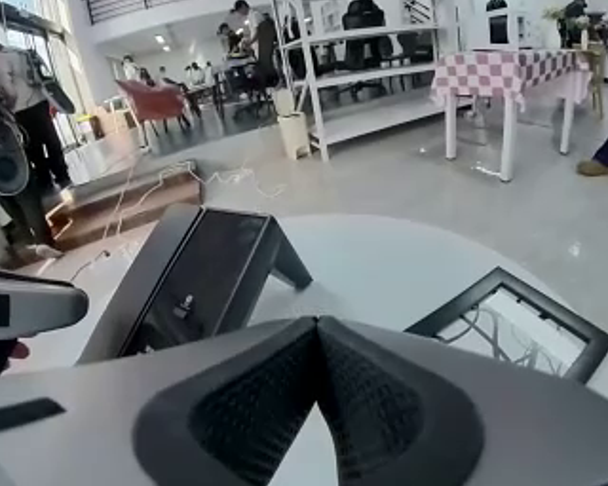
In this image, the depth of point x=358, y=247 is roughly 1.1 feet.
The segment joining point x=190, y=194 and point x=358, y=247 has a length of 6.4 feet.
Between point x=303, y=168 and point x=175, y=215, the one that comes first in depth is point x=175, y=215.
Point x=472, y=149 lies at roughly 6.5 feet from the camera.
